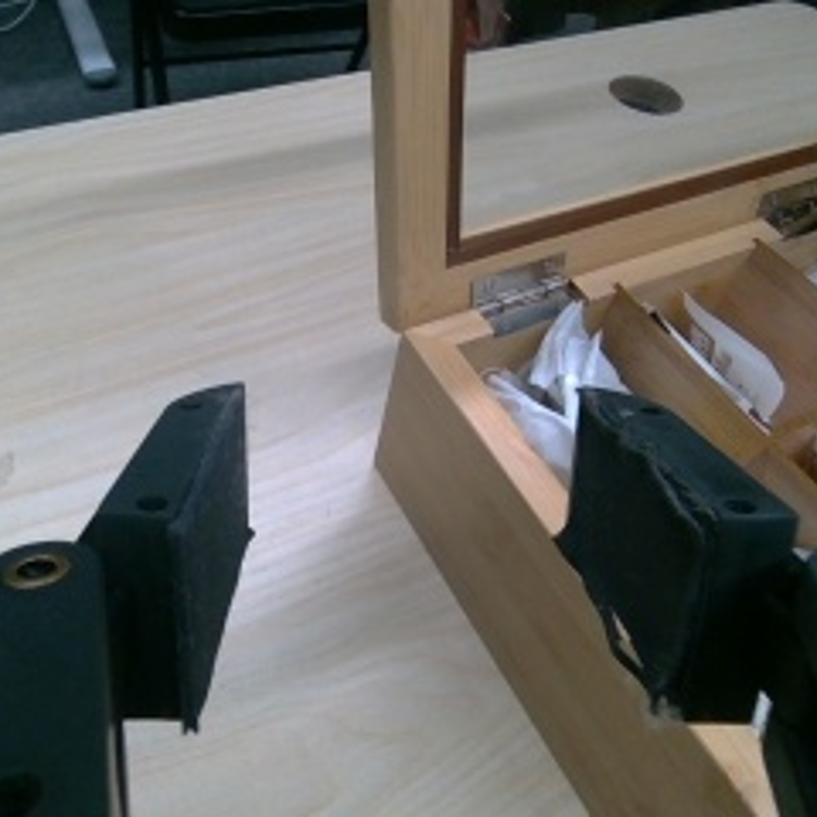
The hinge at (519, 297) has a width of 1.8 cm.
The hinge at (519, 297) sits 24.4 cm from the camera.
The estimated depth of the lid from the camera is 24.8 cm.
